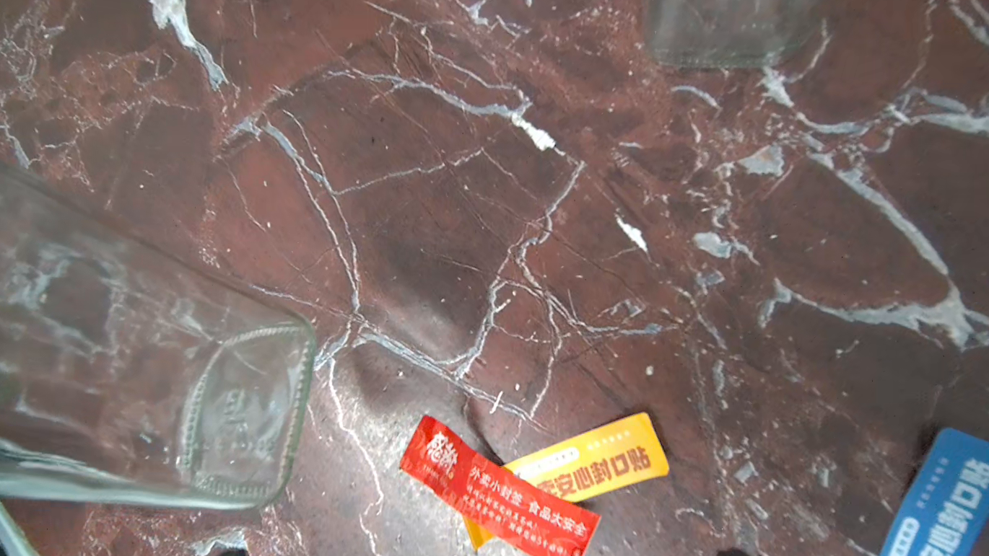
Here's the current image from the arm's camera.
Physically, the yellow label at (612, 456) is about 4.9 cm in length.
